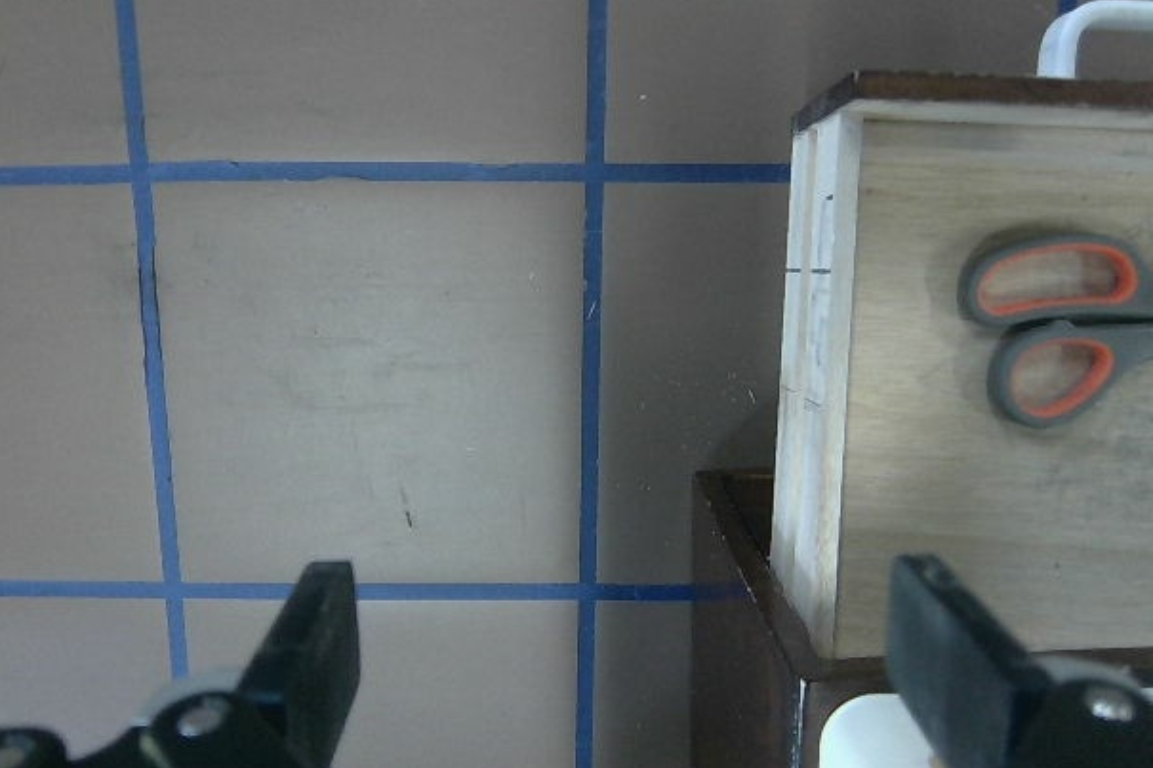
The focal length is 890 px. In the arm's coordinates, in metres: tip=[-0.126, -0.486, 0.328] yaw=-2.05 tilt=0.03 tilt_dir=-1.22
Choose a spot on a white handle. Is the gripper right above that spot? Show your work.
White handle: at (1104, 14)
Spot straight below the gripper: (581, 310)
Offset right in the image ~ 0.185 m
Offset up in the image ~ 0.125 m
Image right, in the arm's axes = (cos(yaw), sin(yaw)) = (cos(-2.05), sin(-2.05)) = (-0.461, -0.887)
Image up, in the arm's axes = (-sin(yaw), cos(yaw)) = (0.887, -0.461)
Move = offset right * image right + offset up * image up = 0.185 * (-0.461, -0.887) + 0.125 * (0.887, -0.461) = (0.026, -0.222) m
Goal = tip + move = (-0.126, -0.486) + (0.026, -0.222) = (-0.100, -0.708) m
Distance to move = sqrt(0.026**2 + (-0.222)**2) = 0.224 m
Lined up (within 0.02 m)? 0.224 >= 0.02, so no
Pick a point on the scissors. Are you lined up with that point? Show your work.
Scissors: at (1070, 296)
Spot straight below the gripper: (581, 310)
Offset right in the image ~ 0.200 m
Offset up in the image ~ 0.019 m
Image right, in the arm's axes = (cos(yaw), sin(yaw)) = (cos(-2.05), sin(-2.05)) = (-0.461, -0.887)
Image up, in the arm's axes = (-sin(yaw), cos(yaw)) = (0.887, -0.461)
Move = offset right * image right + offset up * image up = 0.200 * (-0.461, -0.887) + 0.019 * (0.887, -0.461) = (-0.075, -0.186) m
Goal = tip + move = (-0.126, -0.486) + (-0.075, -0.186) = (-0.201, -0.672) m
Distance to move = sqrt((-0.075)**2 + (-0.186)**2) = 0.201 m
Lined up (within 0.02 m)? 0.201 >= 0.02, so no
